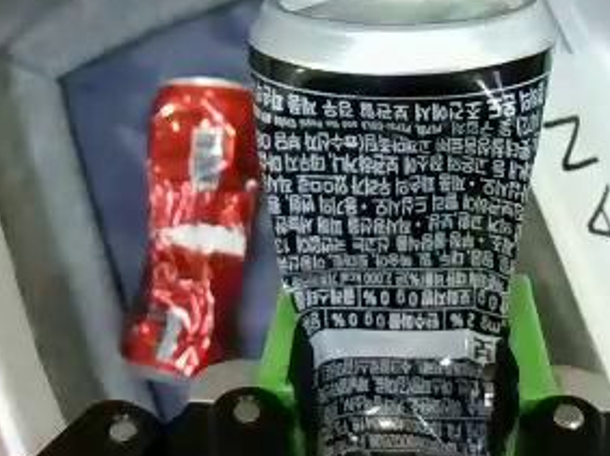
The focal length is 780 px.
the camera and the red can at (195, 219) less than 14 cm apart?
No.

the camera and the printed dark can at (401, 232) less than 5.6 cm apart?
No.

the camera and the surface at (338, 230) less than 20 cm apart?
Yes.

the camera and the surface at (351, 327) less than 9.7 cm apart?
No.

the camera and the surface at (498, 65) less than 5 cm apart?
No.

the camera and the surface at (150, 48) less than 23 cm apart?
No.

